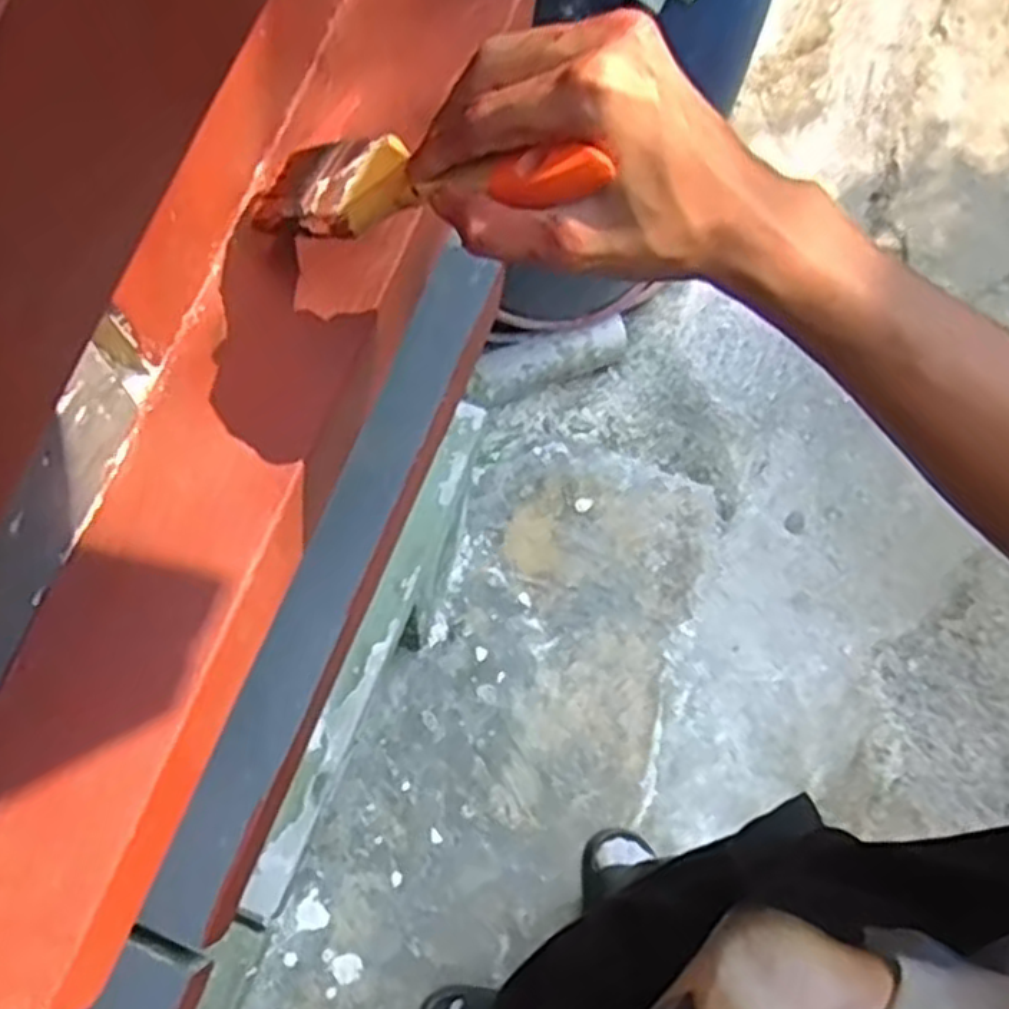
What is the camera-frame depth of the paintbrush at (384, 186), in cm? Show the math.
Edge pixels: (249, 207), (607, 154)
Real size across the line of sight ≈ 15.4 cm
Apparent size = √((607 - 249)² + (207 - 154)²) = 362 px
Focal length ≈ 920 px
Distance from the camera = focal length × real size / apparent size = 920 × 15.4 / 362 = 39.1 cm
